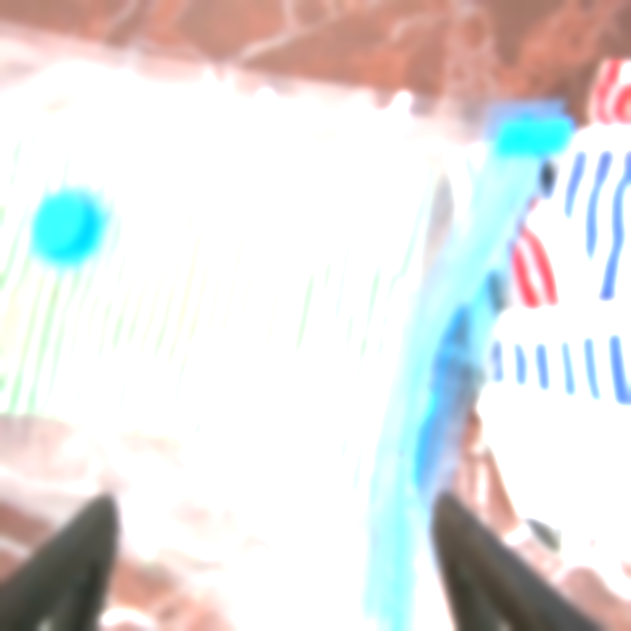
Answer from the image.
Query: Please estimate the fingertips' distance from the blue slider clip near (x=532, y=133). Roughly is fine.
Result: 21 cm.
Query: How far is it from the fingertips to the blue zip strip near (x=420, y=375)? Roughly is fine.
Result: 13 cm.
